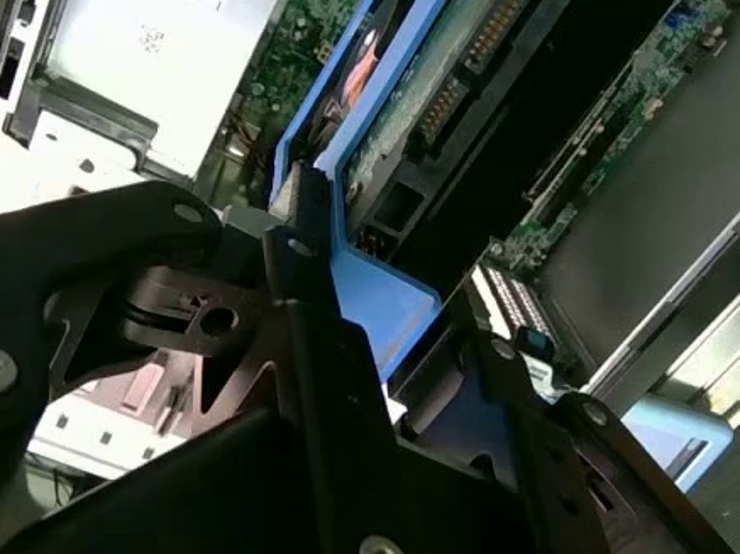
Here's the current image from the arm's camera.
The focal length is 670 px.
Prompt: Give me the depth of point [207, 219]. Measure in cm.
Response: It's roughly 10.8 centimeters from the lens.

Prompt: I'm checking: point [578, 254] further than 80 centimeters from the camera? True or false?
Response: False.

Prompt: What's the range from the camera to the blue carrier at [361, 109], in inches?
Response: It's roughly 6.1 inches from the lens.

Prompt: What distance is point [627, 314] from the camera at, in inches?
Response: I'd say 14.5 inches.

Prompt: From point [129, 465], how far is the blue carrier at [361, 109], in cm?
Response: roughly 53.0 centimeters

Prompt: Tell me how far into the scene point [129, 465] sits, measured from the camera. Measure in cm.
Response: Maybe 59.1 centimeters.

